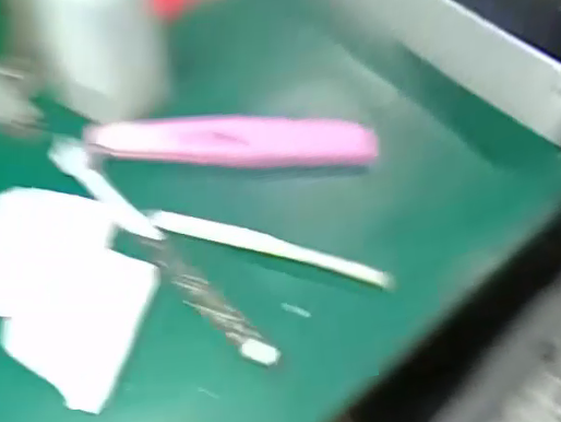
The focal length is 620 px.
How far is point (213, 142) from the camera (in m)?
0.394
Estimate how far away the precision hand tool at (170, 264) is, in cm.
35.9
